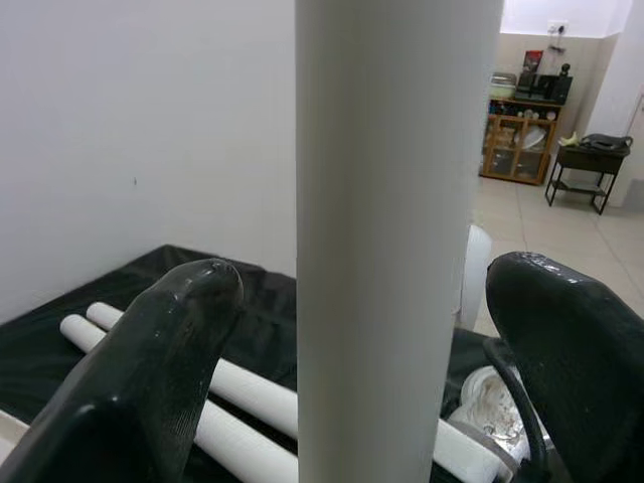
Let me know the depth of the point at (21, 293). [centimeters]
I'd say 46.8 centimeters.
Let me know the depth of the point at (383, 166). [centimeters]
I'd say 6.2 centimeters.
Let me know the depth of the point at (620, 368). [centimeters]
I'd say 6.2 centimeters.
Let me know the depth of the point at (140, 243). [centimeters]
I'd say 63.8 centimeters.
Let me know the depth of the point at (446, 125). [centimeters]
I'd say 6.0 centimeters.
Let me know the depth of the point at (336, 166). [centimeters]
I'd say 6.4 centimeters.
